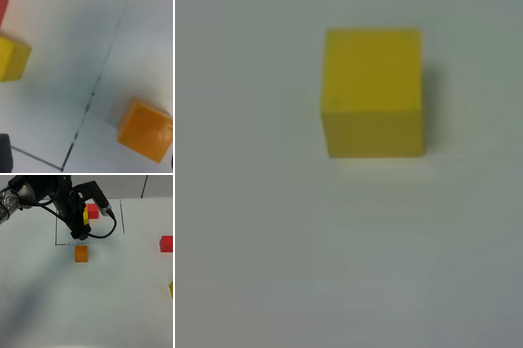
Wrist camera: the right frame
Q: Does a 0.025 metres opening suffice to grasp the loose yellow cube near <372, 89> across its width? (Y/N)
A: N
